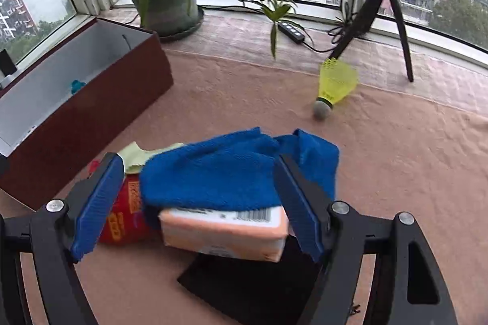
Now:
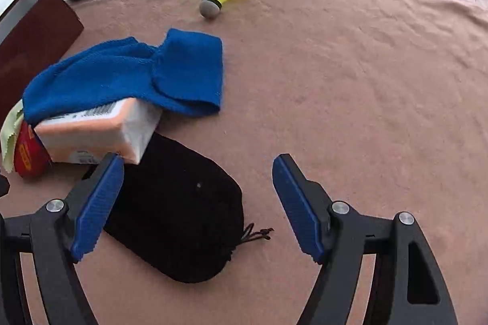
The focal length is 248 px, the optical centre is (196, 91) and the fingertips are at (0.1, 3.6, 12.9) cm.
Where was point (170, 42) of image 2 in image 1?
[308, 151]
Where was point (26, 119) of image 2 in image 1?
[147, 202]
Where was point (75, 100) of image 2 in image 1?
[221, 197]
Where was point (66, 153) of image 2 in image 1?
[195, 245]
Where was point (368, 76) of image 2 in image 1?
[431, 192]
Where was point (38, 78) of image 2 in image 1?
[163, 157]
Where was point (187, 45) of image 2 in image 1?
[319, 154]
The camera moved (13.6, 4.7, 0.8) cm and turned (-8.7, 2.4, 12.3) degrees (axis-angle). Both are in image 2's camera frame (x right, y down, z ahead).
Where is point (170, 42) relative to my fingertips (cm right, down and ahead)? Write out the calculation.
In image 1: (308, 151)
Lens distortion: too large to triangulate
Estimated depth: about 23.3 cm
Right of the camera: about -2.6 cm
Down from the camera: about -4.7 cm
From the fingertips = (right, down, depth) - fingertips = (-2.6, -4.7, 23.3) - (0.1, 3.6, 12.9) = (-2.7, -8.3, 10.4) cm
Is that point where the fingertips would close? no
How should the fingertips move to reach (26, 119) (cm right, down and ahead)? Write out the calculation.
In image 1: (147, 202)
Lens distortion: too large to triangulate
Estimated depth: about 20.4 cm
Right of the camera: about -17.1 cm
Down from the camera: about 2.8 cm
From the fingertips = (right, down, depth) - fingertips = (-17.1, 2.8, 20.4) - (0.1, 3.6, 12.9) = (-17.2, -0.8, 7.5) cm
Is that point where the fingertips would close? no
